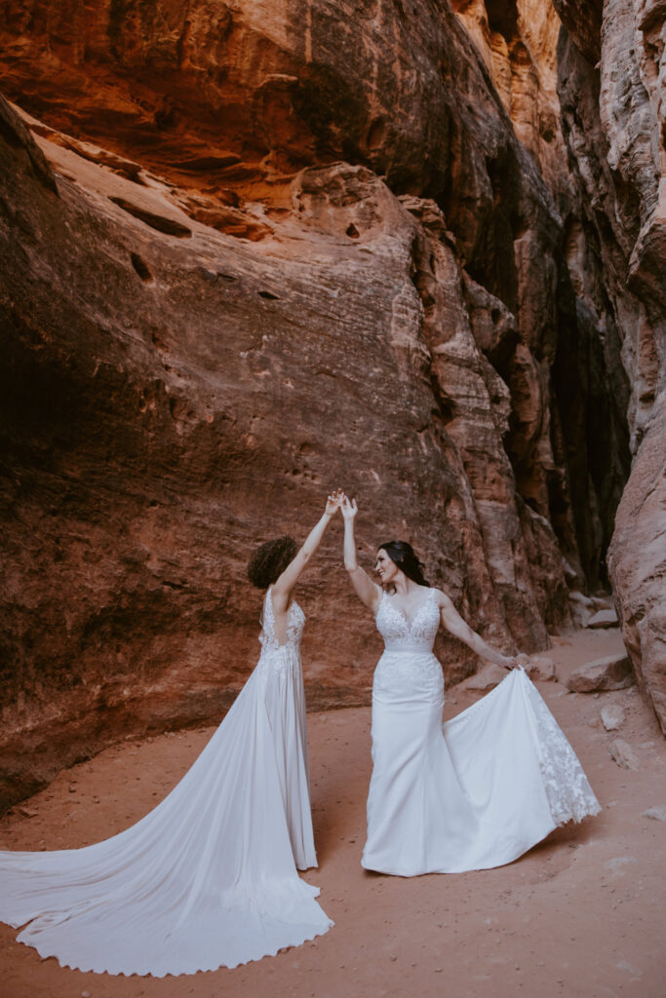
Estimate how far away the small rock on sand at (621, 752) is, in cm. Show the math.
Endpoints: (616, 739), (630, 770)
True span ~ 25.1 cm
Span in the image = sqrt((630 - 616)**2 + (770 - 739)**2) = 34 px
Focal length ~ 720 px
Distance from the camera = focal length * true span / span in the image = 720 * 25.1 / 34 = 531.5 cm
